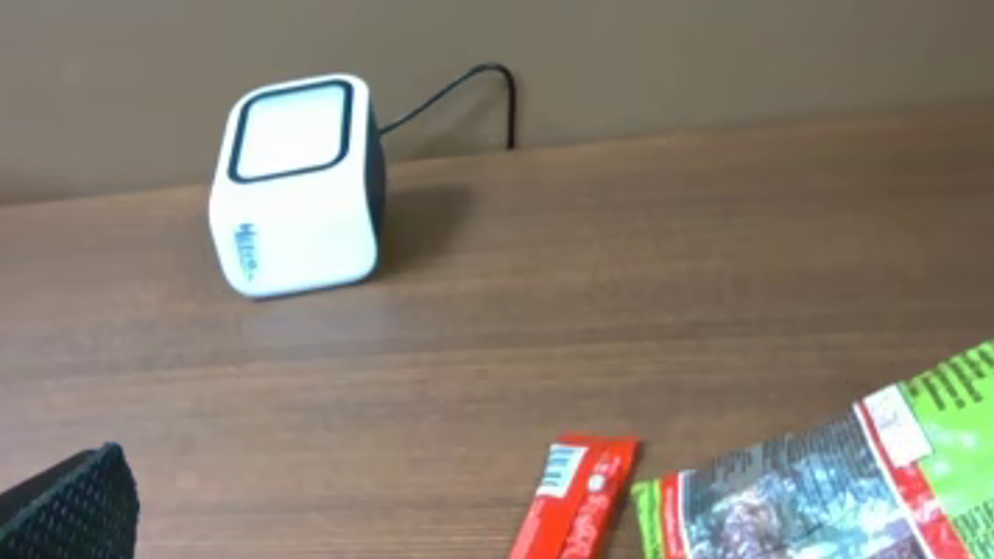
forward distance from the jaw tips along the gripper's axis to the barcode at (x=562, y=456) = 206 millimetres
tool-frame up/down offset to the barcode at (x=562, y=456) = down 182 millimetres
